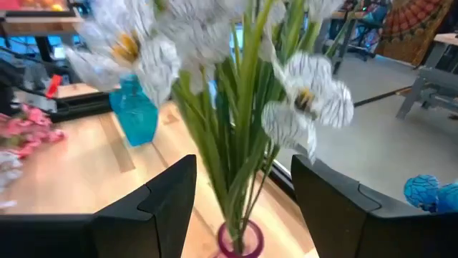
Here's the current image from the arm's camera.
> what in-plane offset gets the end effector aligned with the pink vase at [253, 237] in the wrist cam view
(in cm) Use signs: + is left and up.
-1, -9
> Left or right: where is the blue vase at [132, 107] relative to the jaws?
left
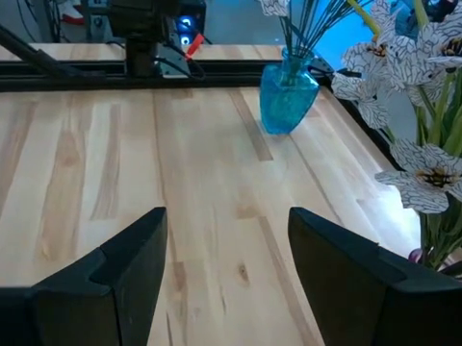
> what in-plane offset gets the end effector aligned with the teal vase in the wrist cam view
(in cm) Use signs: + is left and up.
-11, +1
